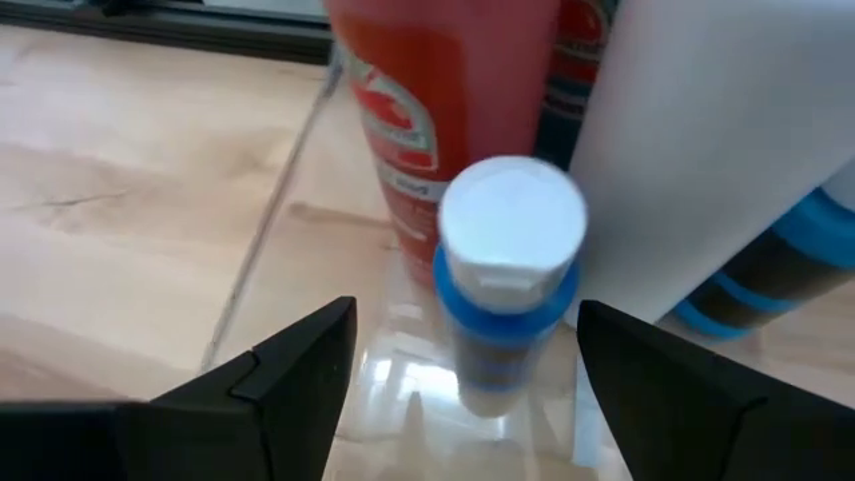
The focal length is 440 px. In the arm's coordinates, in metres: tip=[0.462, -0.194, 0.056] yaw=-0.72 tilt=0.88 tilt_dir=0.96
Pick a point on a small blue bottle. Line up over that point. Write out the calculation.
Small blue bottle: pixel (509, 273)
Going straight down, the gripper lands at: (469, 316)
Error right in the image ≈ 0.008 m
Error up in the image ≈ -0.005 m (measured in the arm's xy plane; from this camera angle, the point appears above the landing spot)
Image right, in the arm's axes = (cos(yaw), sin(yaw)) = (cos(-0.72), sin(-0.72)) = (0.752, -0.659)
Image up, in the arm's axes = (-sin(yaw), cos(yaw)) = (0.659, 0.752)
Move = error right × image right + error up × image up = 0.008 × (0.752, -0.659) + (-0.005) × (0.659, 0.752) = (0.003, -0.009) m
Target = tip + move = (0.462, -0.194) + (0.003, -0.009) = (0.465, -0.203) m
Distance to move = √(0.003² + (-0.009)²) = 0.009 m
Lined up before the move (within 0.02 m)? 0.009 < 0.02, so yes
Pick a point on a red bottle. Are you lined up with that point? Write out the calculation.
Red bottle: pixel (446, 92)
Going straight down, the gripper lands at: (469, 316)
Error right in the image ≈ -0.001 m
Error up in the image ≈ 0.030 m
Image right, in the arm's axes = (cos(yaw), sin(yaw)) = (cos(-0.72), sin(-0.72)) = (0.752, -0.659)
Image up, in the arm's axes = (-sin(yaw), cos(yaw)) = (0.659, 0.752)
Move = error right × image right + error up × image up = -0.001 × (0.752, -0.659) + 0.030 × (0.659, 0.752) = (0.019, 0.023) m
Target = tip + move = (0.462, -0.194) + (0.019, 0.023) = (0.481, -0.171) m
Distance to move = √(0.019² + 0.023²) = 0.030 m
Lined up (within 0.02 m)? 0.030 ≥ 0.02, so no
